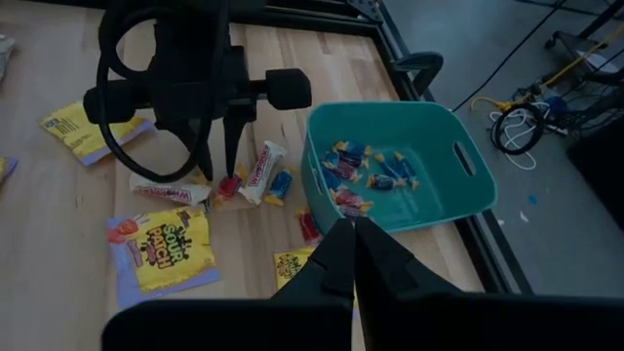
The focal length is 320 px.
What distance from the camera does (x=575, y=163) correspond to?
1.966m

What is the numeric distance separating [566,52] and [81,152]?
3455 mm

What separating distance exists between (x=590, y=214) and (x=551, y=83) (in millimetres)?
1074

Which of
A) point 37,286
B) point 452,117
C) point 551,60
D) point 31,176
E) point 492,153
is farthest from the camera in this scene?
point 551,60

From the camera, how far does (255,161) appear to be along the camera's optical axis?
37.2 cm

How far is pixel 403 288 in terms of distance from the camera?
0.201 feet

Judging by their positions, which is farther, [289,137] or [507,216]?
[507,216]

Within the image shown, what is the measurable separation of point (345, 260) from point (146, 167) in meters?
0.317

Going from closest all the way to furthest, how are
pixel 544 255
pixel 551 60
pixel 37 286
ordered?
pixel 37 286, pixel 544 255, pixel 551 60

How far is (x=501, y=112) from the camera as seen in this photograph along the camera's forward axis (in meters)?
1.992

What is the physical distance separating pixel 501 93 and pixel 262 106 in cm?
225.9

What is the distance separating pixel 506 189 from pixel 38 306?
1910mm

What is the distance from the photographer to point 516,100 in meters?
2.082

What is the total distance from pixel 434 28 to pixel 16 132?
2592 mm

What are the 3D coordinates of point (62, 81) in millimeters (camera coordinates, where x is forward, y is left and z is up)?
(351, 281, 107)

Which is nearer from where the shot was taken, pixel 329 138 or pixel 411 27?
pixel 329 138

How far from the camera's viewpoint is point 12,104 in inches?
12.66

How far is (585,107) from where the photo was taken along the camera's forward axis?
88.26 inches

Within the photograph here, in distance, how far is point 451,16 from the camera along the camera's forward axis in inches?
99.84

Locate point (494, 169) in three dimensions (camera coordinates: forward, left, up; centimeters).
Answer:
(175.0, -99.4, 4.6)

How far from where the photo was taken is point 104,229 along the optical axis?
28.9cm

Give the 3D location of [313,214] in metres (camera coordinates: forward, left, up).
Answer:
(0.347, 0.002, -0.040)

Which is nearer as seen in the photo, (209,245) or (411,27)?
(209,245)
